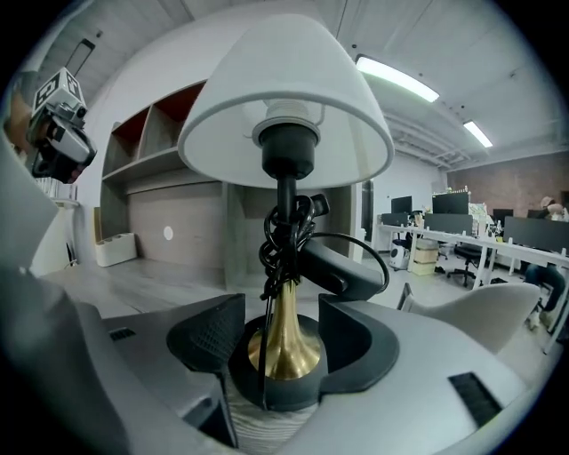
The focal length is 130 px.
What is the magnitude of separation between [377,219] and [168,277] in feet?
12.36

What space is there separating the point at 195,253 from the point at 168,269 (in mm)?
107

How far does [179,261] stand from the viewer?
1.330 feet

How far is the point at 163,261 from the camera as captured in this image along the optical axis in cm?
40.3

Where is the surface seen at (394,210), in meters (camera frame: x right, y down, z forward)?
(2.402, -0.358, 2.440)

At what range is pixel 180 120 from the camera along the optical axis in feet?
1.15

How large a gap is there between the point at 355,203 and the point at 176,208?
531 millimetres

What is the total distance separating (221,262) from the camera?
0.40 meters

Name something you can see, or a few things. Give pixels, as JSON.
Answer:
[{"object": "table lamp", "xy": [286, 134]}]

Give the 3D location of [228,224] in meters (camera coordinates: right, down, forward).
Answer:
(-0.113, -0.004, 0.263)

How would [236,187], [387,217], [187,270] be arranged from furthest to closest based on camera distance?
[387,217], [187,270], [236,187]

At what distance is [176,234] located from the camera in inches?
15.66

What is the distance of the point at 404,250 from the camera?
1.98 meters

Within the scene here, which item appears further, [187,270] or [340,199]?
[187,270]

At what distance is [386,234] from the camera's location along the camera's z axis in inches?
115.96

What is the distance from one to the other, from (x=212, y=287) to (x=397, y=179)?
13.932 ft

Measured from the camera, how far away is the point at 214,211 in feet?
1.26

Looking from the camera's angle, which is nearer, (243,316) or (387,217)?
(243,316)
